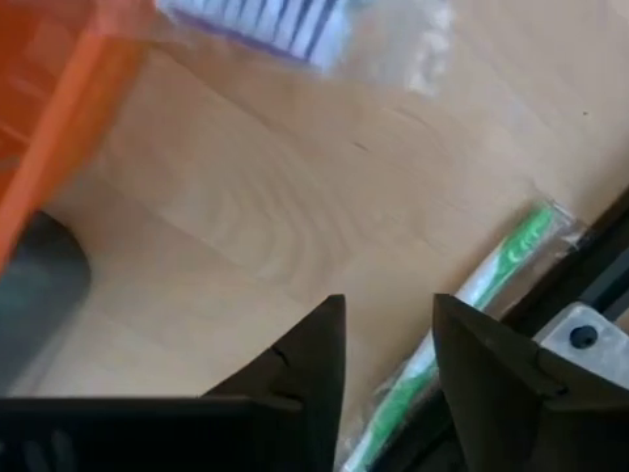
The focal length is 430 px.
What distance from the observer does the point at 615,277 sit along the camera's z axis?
0.467ft

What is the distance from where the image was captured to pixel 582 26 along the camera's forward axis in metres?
0.127

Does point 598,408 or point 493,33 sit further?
point 493,33

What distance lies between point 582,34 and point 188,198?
0.140 m

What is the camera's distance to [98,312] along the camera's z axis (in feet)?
0.539

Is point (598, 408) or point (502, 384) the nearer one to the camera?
point (598, 408)

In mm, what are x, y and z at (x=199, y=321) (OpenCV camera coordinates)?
(-44, 33, 167)

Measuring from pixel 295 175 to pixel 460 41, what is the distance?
68mm

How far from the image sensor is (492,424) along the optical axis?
0.070m

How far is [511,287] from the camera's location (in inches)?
6.26

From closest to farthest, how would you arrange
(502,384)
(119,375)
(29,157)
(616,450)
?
(616,450) < (502,384) < (29,157) < (119,375)

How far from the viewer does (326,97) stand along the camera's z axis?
0.135 m

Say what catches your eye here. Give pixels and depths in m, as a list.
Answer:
- wrapped green toothbrush (502, 268): 0.156 m

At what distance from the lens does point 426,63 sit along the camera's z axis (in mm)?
131

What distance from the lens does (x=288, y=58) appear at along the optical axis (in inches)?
5.14

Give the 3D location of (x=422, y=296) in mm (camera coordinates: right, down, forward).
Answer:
(43, 24, 164)

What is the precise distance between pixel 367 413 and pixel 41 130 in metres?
0.158

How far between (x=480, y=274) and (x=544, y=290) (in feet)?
0.081
